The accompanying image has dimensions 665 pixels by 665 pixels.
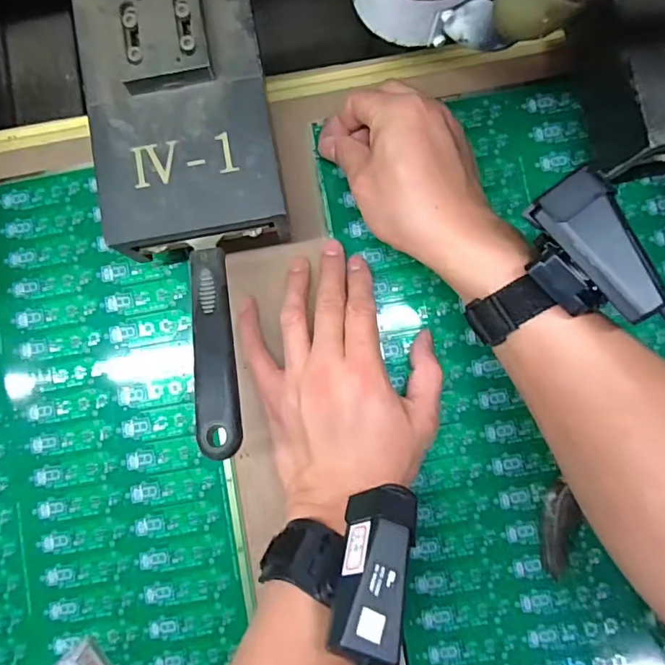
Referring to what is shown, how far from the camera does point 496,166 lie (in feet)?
1.207

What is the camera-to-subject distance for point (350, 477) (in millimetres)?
302

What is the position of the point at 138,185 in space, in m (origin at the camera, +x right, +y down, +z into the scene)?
(-0.111, -0.085, 0.280)

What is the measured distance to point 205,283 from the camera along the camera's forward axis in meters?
0.288

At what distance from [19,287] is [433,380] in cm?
30.2

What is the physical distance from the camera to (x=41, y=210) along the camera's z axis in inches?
14.29

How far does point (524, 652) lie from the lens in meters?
0.353

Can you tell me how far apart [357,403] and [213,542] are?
0.148m

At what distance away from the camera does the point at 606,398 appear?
0.245 metres

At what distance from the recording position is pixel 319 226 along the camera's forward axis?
366 millimetres

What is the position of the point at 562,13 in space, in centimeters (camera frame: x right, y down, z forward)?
(10.1, -14.2, 22.3)

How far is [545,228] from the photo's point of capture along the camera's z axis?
0.813 feet

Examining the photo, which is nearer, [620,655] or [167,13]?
[167,13]

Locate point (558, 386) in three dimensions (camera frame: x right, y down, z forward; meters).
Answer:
(0.112, 0.026, 0.258)

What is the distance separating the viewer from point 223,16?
11.29 inches

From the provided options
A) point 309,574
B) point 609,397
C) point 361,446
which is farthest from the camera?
point 361,446

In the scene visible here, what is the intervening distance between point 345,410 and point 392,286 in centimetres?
10.3

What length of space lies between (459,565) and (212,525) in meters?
0.170

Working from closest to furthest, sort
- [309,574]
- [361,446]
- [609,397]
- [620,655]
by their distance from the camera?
1. [609,397]
2. [309,574]
3. [361,446]
4. [620,655]

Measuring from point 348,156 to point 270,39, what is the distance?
11.89 inches

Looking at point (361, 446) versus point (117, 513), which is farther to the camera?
point (117, 513)

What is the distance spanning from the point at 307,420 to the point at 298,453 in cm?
2.3

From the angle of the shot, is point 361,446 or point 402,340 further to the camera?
point 402,340
